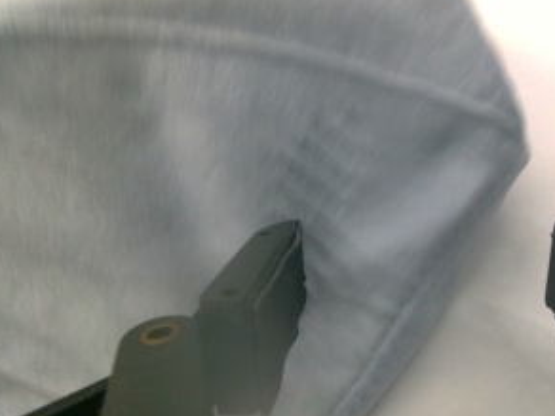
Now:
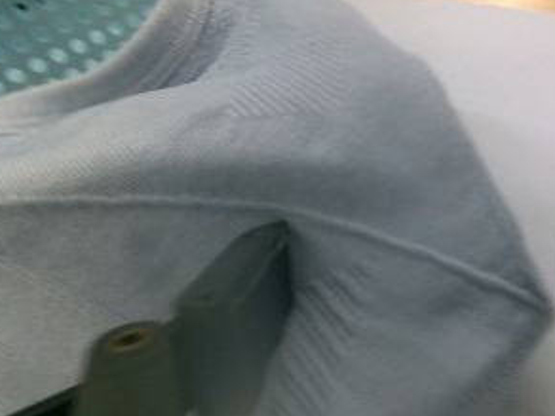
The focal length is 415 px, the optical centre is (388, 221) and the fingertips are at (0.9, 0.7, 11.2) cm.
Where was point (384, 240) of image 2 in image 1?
[381, 78]
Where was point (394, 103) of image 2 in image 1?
out of view
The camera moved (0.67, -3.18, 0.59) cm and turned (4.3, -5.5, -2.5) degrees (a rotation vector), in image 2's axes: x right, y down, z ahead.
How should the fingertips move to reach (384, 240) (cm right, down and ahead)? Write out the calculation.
Same point in image 1: (381, 78)
Lens distortion: small
Without the rotation = (381, 78) rotated by (-4.3, 5.5, 2.5) degrees = (426, 112)
Disparity in y = 112 - 240 = -128 px
Pixels from centre = 112 - 221 = -109 px
Depth = (focal length * move down - pixels from centre * move ahead) / disparity = (415 * (-3.18) - (-109) * 0.59) / (-128) = (-1319.7 - (-64.31)) / (-128) = -1255.39 / (-128) = 9.8 cm
Right of the camera = (x - centre x) * depth / focal length = (384 - 388) * 9.8 / 415 = -0.1 cm
Down from the camera = (y - centre y) * depth / focal length = (240 - 221) * 9.8 / 415 = 0.4 cm
Offset = (right, down, depth) - fingertips = (-0.1, 0.4, 9.8) - (0.9, 0.7, 11.2) = (-1.0, -0.3, -1.4) cm
Would closing now pinch that exact spot? yes
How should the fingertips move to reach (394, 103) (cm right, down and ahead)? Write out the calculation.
Same point in image 1: out of view, so can't triangulate
Depth ~ 11.0 cm
Right of the camera = (x - centre x) * depth / focal length = (394 - 388) * 11.0 / 415 = 0.2 cm
Down from the camera = (y - centre y) * depth / focal length = (103 - 221) * 11.0 / 415 = -3.1 cm
Offset = (right, down, depth) - fingertips = (0.2, -3.1, 11.0) - (0.9, 0.7, 11.2) = (-0.7, -3.8, -0.2) cm
Would closing now pinch that exact spot? no
